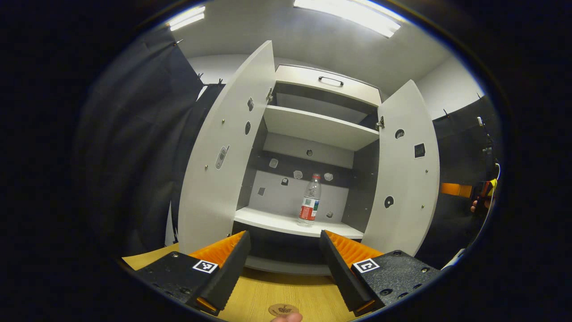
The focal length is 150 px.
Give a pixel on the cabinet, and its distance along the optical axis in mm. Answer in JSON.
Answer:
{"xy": [328, 91], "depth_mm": 504}

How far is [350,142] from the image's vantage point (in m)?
0.610

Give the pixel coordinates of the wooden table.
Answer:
(286,290)

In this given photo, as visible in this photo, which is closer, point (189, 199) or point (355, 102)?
point (189, 199)

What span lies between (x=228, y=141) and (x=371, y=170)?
1.695 ft

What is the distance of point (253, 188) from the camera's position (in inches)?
26.71

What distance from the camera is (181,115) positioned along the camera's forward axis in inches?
29.11

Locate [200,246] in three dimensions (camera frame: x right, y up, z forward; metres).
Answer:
(-0.170, -0.189, 0.203)

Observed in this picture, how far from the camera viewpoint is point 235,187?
374mm

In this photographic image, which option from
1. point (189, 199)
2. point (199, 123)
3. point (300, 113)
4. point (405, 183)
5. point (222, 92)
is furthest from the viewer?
point (199, 123)

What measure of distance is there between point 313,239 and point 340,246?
0.646 m

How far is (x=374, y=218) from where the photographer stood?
0.370 meters

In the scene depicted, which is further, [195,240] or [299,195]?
[299,195]

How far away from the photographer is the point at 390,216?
296 millimetres

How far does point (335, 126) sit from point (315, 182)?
10.01 inches

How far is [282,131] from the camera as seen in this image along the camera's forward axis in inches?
26.99

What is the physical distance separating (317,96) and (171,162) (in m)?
0.933

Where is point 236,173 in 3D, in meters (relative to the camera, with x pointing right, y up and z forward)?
(-0.128, -0.031, 0.360)

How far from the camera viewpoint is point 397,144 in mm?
344
